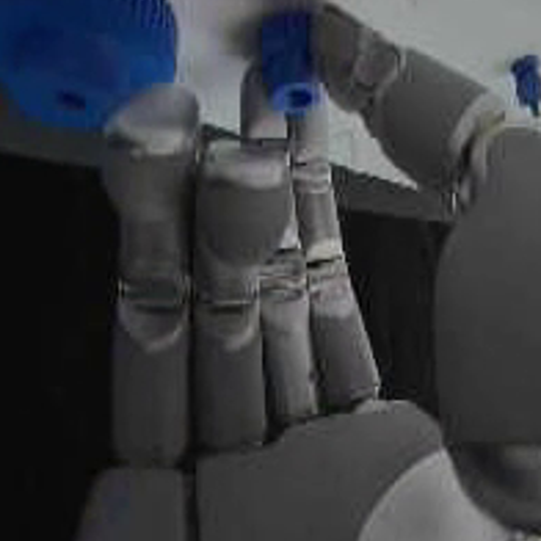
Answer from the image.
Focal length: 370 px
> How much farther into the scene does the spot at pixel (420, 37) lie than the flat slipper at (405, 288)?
The camera can't see the flat slipper from here.
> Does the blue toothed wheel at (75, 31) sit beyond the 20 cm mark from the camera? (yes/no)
No.
